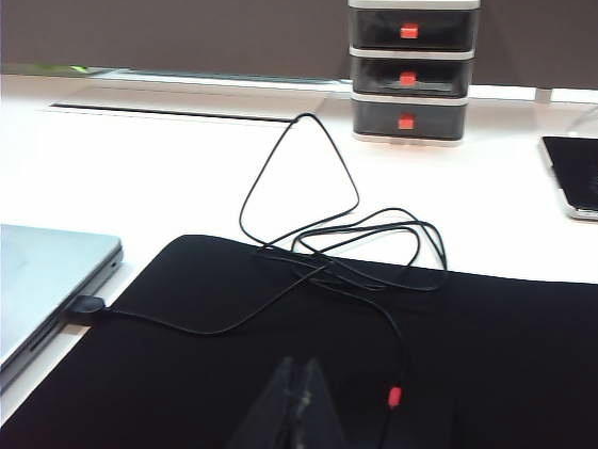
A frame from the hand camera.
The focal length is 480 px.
1. The laptop at column 48, row 267: how far in front of the fingers, along the direction the hand points?
Roughly 19.3 cm.
2. How far left or right should I steer the arm to line up with the laptop at column 48, row 267?
20.2 cm left.
